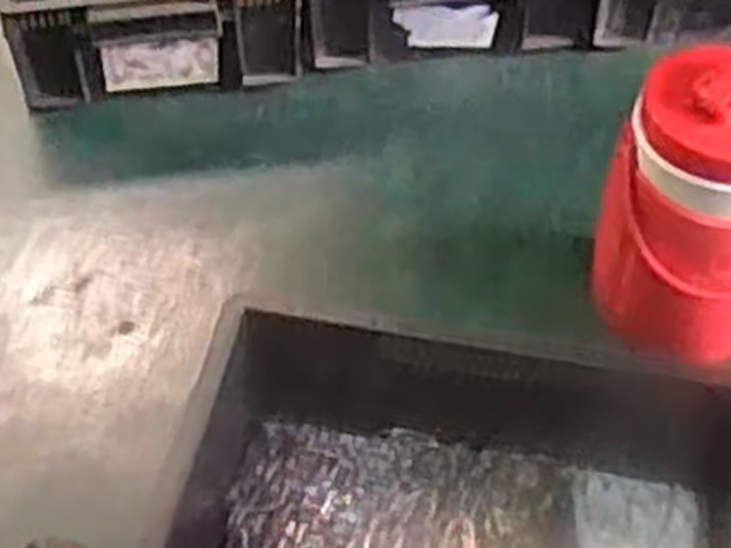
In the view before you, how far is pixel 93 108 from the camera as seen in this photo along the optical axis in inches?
41.41

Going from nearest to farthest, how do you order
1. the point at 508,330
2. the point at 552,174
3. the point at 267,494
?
1. the point at 267,494
2. the point at 508,330
3. the point at 552,174

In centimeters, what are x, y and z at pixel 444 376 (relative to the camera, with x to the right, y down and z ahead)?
(5.3, 6.8, 82.5)

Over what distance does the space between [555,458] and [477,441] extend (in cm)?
5.3

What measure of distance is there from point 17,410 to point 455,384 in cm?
30.4

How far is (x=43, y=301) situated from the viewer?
0.919 meters

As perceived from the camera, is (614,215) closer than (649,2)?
Yes

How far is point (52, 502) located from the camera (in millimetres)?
796

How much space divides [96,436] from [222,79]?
0.372m

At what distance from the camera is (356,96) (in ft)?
3.524

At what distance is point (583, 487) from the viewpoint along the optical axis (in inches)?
31.89

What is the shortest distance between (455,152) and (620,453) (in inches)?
12.04

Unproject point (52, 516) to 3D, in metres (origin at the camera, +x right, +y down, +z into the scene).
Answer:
(-0.203, 0.157, 0.790)

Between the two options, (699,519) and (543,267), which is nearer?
(699,519)

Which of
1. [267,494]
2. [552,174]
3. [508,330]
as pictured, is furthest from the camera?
[552,174]

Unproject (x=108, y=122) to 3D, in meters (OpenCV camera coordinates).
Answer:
(-0.223, -0.132, 1.051)

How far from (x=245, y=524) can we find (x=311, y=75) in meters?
0.461

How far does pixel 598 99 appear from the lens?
3.377ft

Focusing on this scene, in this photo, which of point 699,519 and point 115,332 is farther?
point 115,332

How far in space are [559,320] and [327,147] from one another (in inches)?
10.95

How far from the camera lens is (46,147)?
1.029 m

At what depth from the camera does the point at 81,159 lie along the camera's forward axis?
1027 millimetres

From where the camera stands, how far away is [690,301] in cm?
84.2
